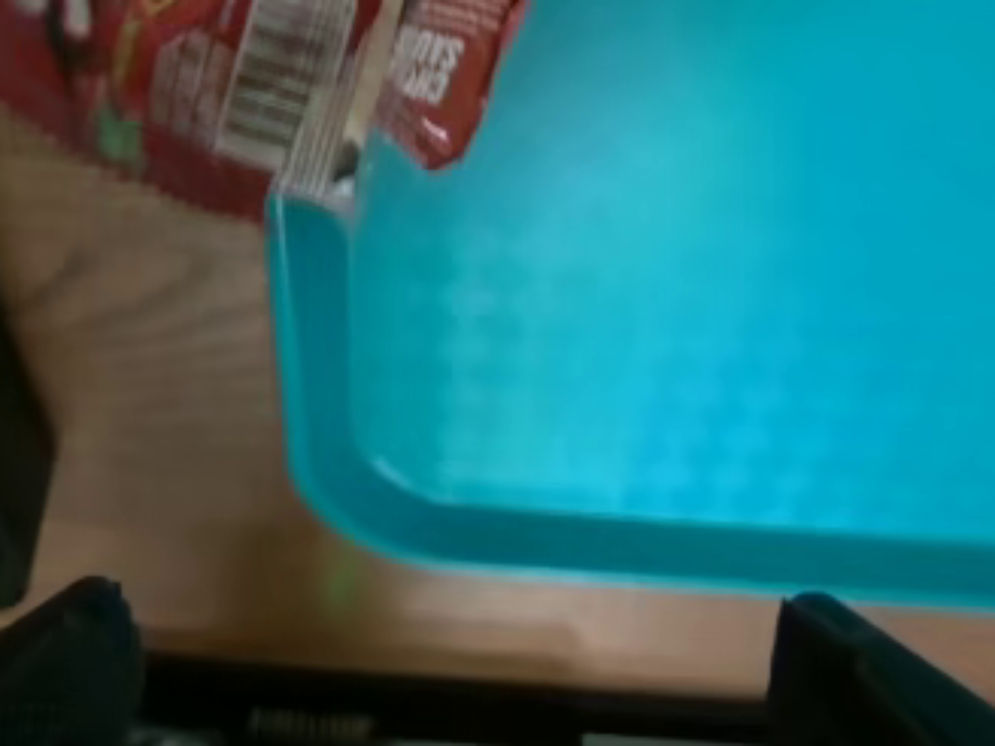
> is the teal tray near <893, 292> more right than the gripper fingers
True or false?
True.
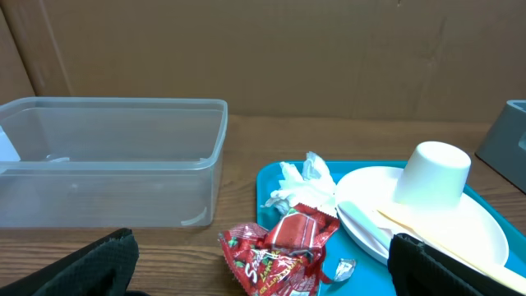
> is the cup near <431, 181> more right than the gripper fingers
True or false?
True.
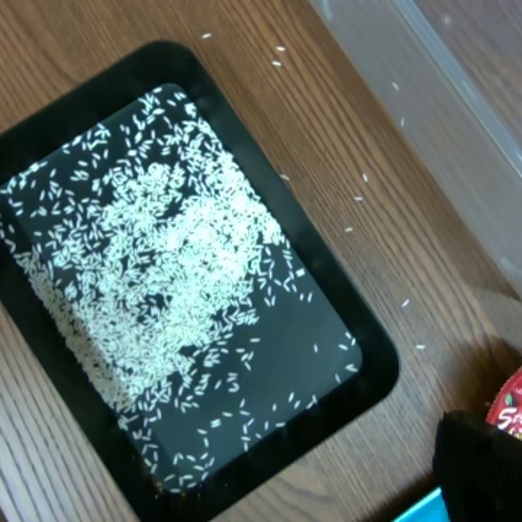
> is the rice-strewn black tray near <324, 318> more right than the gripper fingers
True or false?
True.
